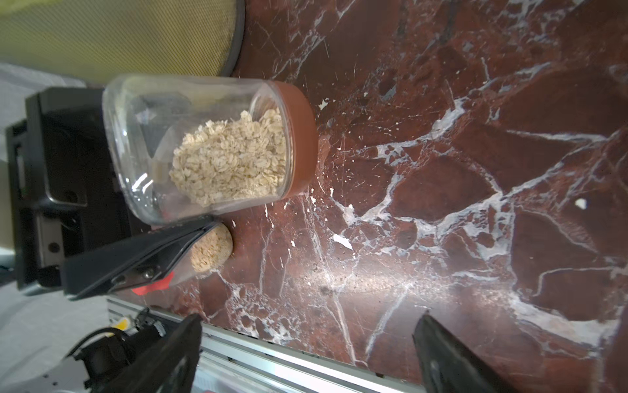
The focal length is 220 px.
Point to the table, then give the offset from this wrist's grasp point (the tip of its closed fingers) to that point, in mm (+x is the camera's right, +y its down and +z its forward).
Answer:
(442, 170), offset (132, -76, 121)

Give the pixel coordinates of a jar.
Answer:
[143, 136]

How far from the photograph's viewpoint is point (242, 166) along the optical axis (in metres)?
0.138

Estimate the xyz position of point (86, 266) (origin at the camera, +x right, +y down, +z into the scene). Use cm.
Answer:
(-11.7, 3.4, 11.7)

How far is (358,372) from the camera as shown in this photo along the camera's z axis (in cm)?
28.1

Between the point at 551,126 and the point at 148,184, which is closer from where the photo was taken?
the point at 148,184

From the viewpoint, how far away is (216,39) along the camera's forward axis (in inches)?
11.53

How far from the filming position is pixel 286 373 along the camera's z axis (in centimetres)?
33.9

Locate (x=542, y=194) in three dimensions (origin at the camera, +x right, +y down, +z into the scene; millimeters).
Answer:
(195, -3, 182)

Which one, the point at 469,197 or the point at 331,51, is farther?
the point at 331,51

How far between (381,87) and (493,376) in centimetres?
23.6

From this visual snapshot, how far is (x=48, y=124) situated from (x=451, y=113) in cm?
30.7

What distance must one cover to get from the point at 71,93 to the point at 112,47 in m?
0.132

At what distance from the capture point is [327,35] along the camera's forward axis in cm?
26.0

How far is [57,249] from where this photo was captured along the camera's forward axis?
132 mm

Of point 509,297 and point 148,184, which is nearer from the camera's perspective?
point 148,184

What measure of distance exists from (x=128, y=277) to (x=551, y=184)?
31.7 cm

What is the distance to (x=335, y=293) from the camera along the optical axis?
286 millimetres

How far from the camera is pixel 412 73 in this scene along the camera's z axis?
220 millimetres
